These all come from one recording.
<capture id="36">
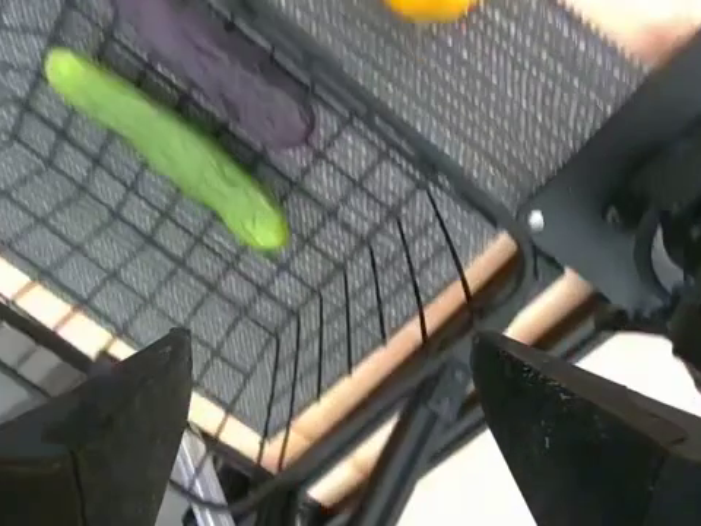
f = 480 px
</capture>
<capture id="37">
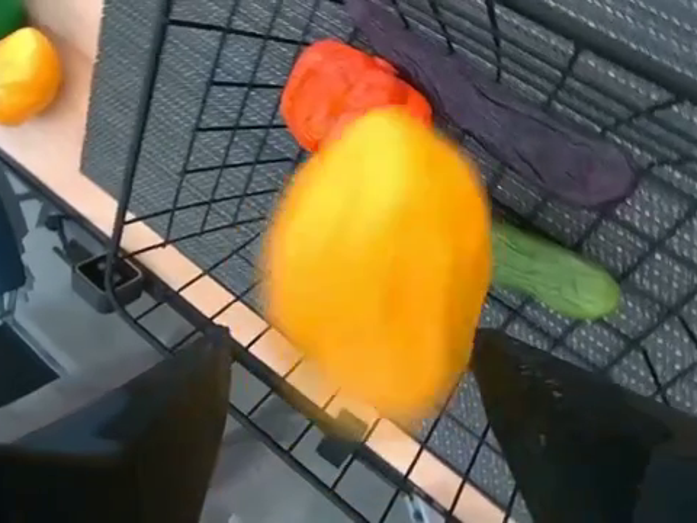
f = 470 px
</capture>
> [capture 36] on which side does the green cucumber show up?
Left
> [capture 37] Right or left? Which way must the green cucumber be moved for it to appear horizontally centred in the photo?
Left
